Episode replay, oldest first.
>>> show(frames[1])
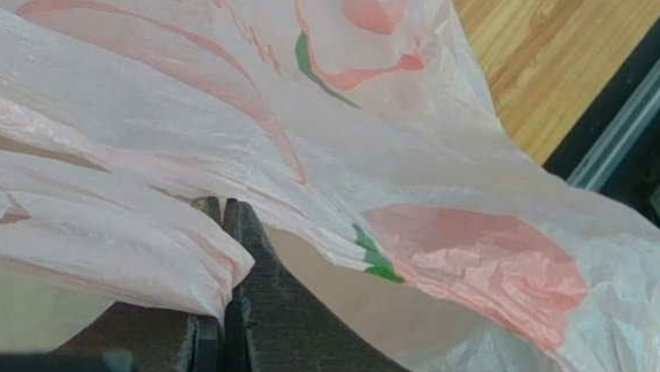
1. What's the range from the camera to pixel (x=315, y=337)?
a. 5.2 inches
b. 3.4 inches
b. 3.4 inches
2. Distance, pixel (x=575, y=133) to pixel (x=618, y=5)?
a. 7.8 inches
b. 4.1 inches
b. 4.1 inches
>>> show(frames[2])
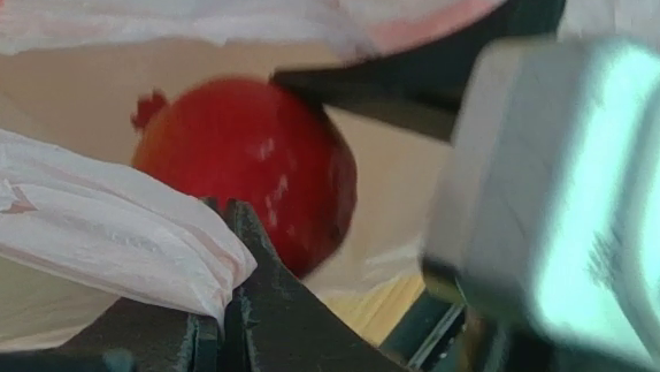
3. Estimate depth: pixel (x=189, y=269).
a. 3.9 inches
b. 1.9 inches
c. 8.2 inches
a. 3.9 inches
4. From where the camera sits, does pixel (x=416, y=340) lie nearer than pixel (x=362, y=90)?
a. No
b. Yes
a. No
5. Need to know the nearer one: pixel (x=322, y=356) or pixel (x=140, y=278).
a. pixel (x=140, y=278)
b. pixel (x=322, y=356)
b. pixel (x=322, y=356)
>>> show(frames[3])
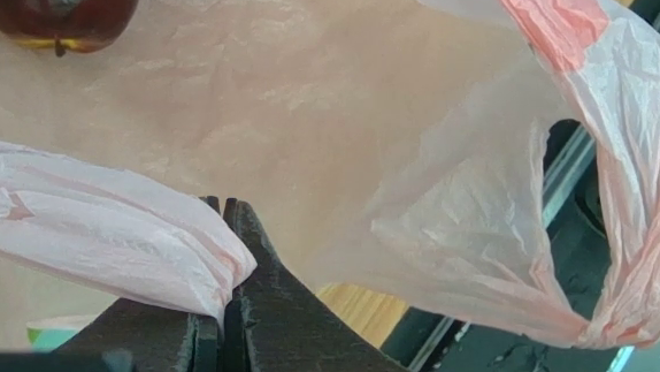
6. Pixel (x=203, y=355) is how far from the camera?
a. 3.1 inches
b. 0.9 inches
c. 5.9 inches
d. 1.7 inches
a. 3.1 inches
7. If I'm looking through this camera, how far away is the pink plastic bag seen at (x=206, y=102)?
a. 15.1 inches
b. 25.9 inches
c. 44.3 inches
a. 15.1 inches
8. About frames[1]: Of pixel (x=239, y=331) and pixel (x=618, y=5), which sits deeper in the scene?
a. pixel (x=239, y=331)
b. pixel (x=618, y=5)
b. pixel (x=618, y=5)
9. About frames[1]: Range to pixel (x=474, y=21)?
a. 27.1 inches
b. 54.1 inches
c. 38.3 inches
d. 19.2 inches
d. 19.2 inches
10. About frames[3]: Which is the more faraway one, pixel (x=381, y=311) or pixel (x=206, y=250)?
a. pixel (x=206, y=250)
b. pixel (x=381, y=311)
b. pixel (x=381, y=311)
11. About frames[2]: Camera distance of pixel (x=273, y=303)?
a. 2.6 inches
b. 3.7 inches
b. 3.7 inches
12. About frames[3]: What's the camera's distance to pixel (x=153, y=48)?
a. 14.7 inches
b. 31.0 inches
a. 14.7 inches
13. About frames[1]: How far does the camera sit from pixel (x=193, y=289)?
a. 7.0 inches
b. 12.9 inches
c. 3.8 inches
c. 3.8 inches
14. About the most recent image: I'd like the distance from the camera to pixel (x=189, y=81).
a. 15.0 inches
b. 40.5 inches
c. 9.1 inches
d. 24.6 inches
a. 15.0 inches
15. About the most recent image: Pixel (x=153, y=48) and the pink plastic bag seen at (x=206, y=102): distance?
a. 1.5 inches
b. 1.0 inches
a. 1.5 inches
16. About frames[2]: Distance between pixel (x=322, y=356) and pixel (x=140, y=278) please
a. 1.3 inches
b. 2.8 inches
a. 1.3 inches
